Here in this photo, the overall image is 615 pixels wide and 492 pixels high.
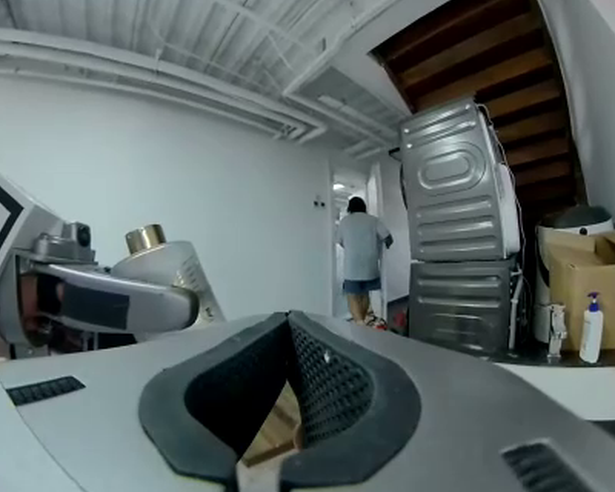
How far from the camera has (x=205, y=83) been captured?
55.20 inches

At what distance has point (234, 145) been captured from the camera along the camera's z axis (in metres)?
2.04

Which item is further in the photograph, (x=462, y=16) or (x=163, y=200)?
(x=163, y=200)

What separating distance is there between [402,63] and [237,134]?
5.406 feet

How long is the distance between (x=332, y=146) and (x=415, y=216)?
2101 millimetres

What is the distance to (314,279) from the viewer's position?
2687mm

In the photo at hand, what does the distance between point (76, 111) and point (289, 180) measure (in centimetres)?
215.7

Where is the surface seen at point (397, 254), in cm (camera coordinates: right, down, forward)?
(135.1, 15.2, 345.7)

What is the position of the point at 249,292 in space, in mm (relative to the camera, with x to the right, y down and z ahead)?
(-534, 452, 2165)

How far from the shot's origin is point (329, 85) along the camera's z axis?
1958 mm

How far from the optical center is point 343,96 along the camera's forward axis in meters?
2.15

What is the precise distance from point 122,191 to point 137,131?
0.54 m

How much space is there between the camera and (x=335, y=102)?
1.87 metres

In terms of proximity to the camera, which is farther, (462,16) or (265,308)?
(265,308)

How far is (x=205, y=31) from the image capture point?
1187 mm

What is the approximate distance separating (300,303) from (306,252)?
0.56m

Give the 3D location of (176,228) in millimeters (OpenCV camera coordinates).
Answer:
(-1074, -115, 1727)

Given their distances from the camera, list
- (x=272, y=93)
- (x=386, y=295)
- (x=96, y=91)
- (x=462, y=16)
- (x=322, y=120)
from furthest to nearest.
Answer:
(x=386, y=295), (x=322, y=120), (x=272, y=93), (x=96, y=91), (x=462, y=16)

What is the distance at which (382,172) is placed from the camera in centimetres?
325.4

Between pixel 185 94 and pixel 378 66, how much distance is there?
5.580 ft

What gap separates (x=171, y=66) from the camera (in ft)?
3.90

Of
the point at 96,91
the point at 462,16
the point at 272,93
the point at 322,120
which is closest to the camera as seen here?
the point at 462,16

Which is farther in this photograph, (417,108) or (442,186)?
(417,108)
